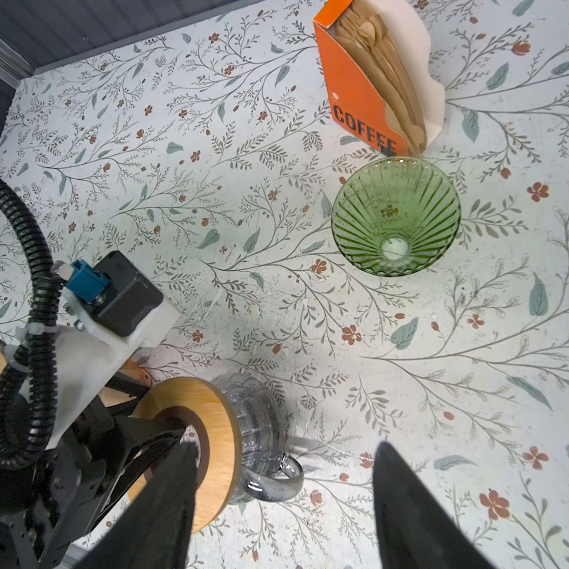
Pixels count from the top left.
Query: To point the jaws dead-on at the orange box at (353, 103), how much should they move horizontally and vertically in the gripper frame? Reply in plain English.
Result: To line the gripper up with the orange box at (353, 103) in its own frame, it should move 7.3 centimetres to the right and 8.9 centimetres up.
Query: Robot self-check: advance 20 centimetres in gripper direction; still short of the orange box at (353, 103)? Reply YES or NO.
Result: YES
